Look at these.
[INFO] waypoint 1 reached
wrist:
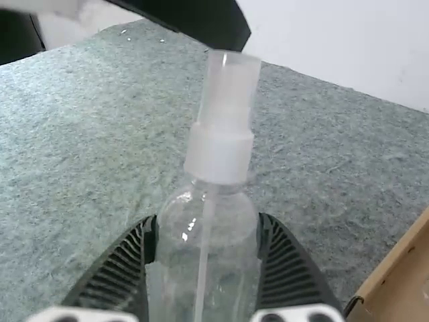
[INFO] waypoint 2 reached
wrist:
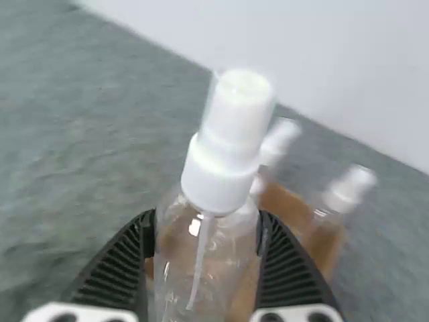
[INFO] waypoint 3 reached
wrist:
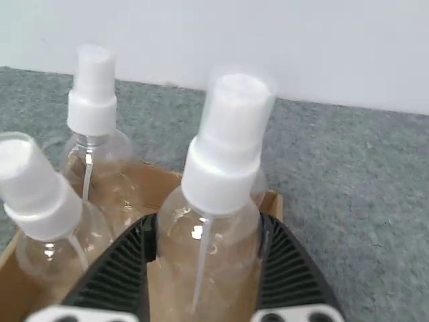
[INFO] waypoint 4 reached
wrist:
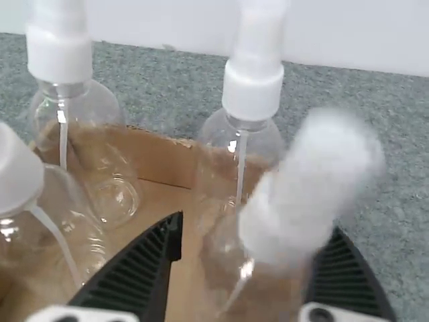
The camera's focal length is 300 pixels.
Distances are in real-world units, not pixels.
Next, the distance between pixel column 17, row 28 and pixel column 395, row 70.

Straight line: 51.2 centimetres.

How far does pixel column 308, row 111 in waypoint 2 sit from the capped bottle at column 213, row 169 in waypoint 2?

It's about 47.3 centimetres.

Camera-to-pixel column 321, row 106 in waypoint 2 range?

51.5 centimetres from the camera.

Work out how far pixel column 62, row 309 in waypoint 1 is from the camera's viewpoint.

Depth: 7.1 centimetres.

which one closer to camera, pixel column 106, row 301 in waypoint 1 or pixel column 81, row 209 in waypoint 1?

Should be pixel column 106, row 301 in waypoint 1.

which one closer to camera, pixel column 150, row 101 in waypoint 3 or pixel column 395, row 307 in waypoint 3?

Pixel column 395, row 307 in waypoint 3, I think.

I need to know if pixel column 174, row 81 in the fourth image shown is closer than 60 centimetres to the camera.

Yep.

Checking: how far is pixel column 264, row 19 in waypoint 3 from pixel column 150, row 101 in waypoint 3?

My estimate is 18.7 centimetres.

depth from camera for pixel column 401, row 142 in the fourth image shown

35.0 centimetres from the camera.

